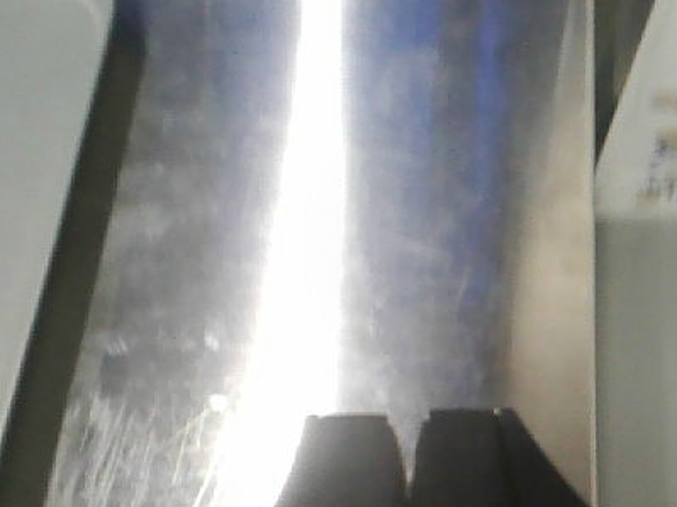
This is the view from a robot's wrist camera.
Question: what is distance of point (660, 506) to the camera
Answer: The camera is 0.980m from point (660, 506).

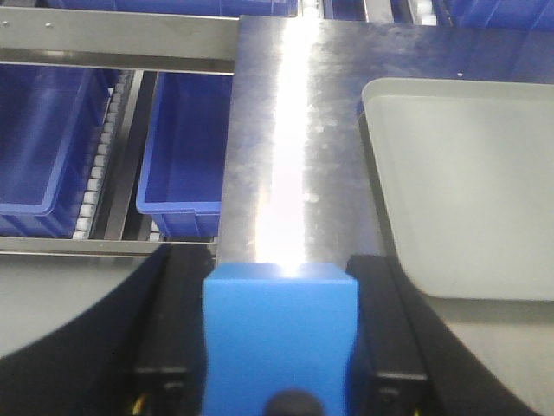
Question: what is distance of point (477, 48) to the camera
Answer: The camera is 0.518m from point (477, 48).

